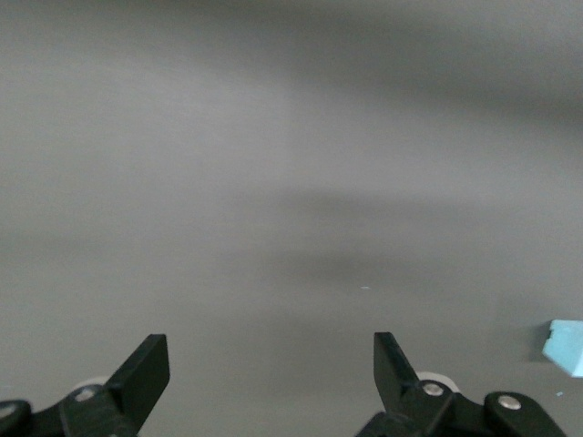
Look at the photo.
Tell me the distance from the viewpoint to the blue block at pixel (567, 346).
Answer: Looks like 21.2 in.
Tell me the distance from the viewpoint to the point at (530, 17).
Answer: Looks like 17.3 in.
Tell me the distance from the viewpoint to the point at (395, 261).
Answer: Looks like 20.2 in.
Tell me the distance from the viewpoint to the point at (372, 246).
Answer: Looks like 19.8 in.
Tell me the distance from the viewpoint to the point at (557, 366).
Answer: Looks like 22.9 in.
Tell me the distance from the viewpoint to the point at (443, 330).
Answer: Looks like 21.5 in.
